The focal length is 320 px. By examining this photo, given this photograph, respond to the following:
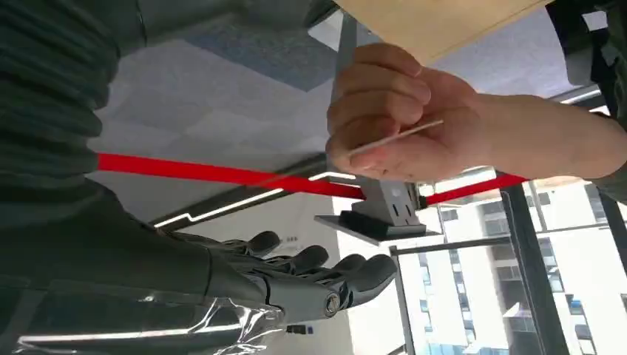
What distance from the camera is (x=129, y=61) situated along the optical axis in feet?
4.859

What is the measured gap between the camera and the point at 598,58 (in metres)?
0.886

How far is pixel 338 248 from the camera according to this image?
3.135 metres

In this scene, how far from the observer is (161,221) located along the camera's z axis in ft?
17.731

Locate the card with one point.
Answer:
(395, 137)

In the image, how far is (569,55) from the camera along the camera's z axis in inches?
30.29
